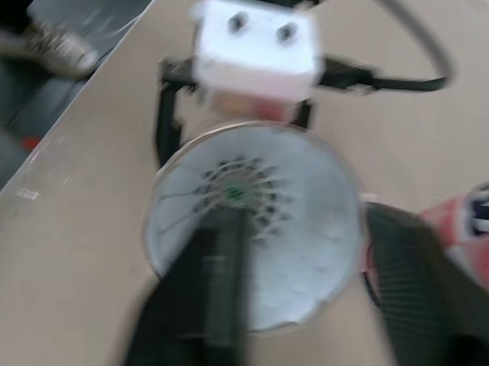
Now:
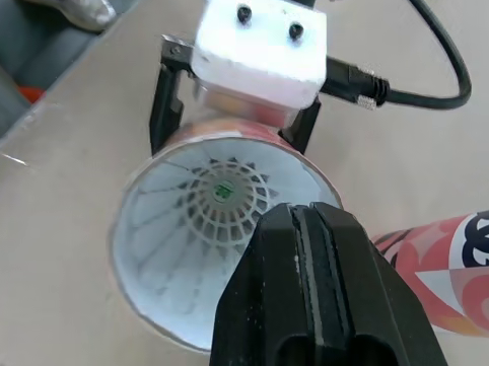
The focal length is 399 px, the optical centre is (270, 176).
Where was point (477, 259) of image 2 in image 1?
[483, 228]
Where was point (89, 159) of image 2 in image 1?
[98, 186]
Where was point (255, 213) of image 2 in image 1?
[269, 208]
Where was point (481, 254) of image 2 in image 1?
[486, 223]
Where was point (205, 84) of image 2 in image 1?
[210, 90]
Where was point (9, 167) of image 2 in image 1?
[21, 203]
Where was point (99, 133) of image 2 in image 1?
[105, 161]
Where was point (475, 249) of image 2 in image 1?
[480, 219]
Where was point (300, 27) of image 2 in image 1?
[290, 28]
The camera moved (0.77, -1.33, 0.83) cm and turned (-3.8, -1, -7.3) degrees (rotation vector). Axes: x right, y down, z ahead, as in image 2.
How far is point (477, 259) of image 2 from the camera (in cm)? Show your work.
Match in image 1: (483, 228)
Lens distortion: small
With the camera's turn undone = (483, 228) rotated by (3.8, 1, 7.3) degrees = (483, 229)
Shift in y = 229 - 259 = -30 px
Pixels from centre = 229 - 176 = 53 px
Depth = (focal length × move down - pixels from centre × move ahead) / shift = (399 × (-1.33) - 53 × 0.83) / (-30) = (-530.67 - 43.99) / (-30) = -574.66 / (-30) = 19.2 cm
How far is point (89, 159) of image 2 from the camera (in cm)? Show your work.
Match in image 1: (98, 186)
Lens distortion: small
With the camera's turn undone = (98, 186) rotated by (3.8, 1, 7.3) degrees = (108, 138)
Shift in y = 138 - 159 = -21 px
Pixels from centre = 138 - 176 = -38 px
Depth = (focal length × move down - pixels from centre × move ahead) / shift = (399 × (-1.33) - (-38) × 0.83) / (-21) = (-530.67 - (-31.54)) / (-21) = -499.13 / (-21) = 23.8 cm
